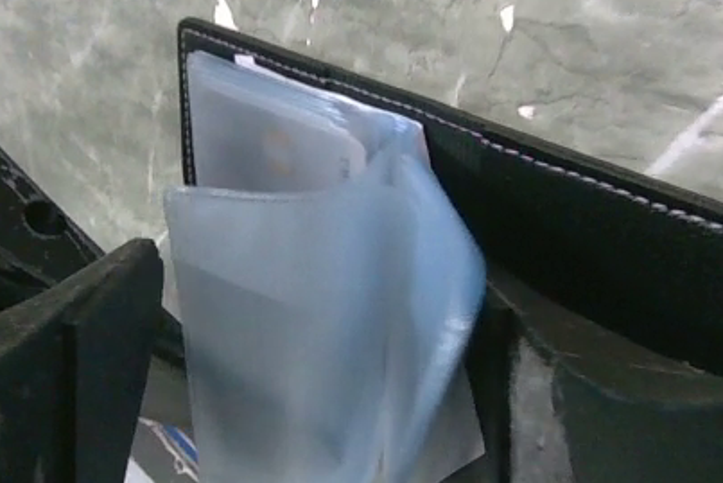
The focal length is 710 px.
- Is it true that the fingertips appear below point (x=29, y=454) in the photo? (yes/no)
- No.
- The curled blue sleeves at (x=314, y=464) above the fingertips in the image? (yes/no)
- No.
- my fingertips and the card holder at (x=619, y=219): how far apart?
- About 0.061 m from the card holder at (x=619, y=219).
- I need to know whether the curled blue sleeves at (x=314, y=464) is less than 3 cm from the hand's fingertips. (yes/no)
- no
